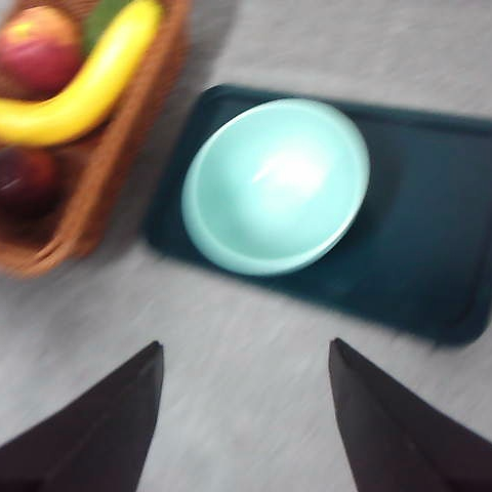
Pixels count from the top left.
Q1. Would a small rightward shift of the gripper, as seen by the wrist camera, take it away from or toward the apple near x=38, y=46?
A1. away from

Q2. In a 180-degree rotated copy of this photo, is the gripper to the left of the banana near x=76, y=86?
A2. yes

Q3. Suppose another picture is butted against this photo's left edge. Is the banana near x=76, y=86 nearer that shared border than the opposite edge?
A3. yes

